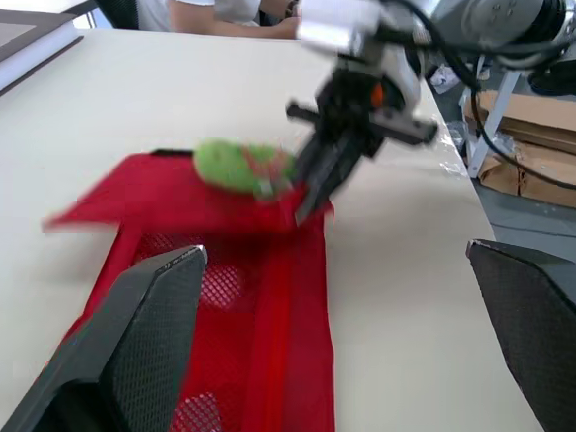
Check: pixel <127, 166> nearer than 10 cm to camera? No
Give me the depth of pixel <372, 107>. Approximately 26.7 cm
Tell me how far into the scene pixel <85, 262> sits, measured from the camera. Approximately 29.2 cm
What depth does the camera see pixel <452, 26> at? Approximately 28.5 cm
